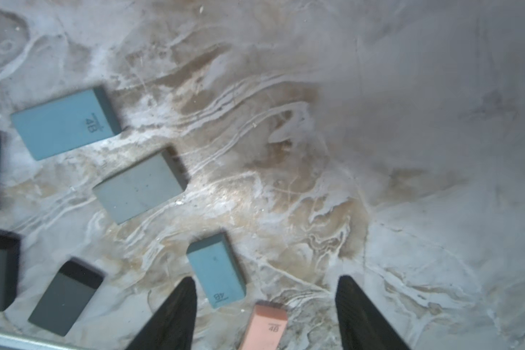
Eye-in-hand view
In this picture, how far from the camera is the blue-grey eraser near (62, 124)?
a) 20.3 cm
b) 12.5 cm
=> b
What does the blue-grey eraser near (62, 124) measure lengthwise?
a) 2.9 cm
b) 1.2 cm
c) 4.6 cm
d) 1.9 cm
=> c
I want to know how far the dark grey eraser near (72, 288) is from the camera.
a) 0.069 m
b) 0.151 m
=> b
